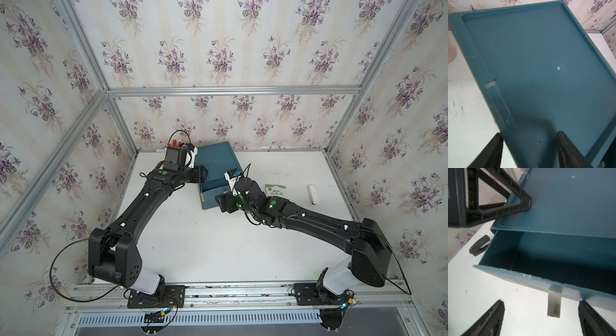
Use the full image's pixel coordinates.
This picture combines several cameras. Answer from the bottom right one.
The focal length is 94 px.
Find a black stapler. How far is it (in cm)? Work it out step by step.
Position in the image: (479, 245)
Endpoints: (471, 254), (489, 237)
Apparent span = √((489 - 471)² + (254 - 237)²) = 25 px
Real span ≈ 10.2 cm
Depth = focal length × real span / apparent span = 94 × 10.2 / 25 = 38.4 cm
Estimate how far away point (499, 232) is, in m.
0.141
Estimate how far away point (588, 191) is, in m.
0.123
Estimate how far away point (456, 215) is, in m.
0.077
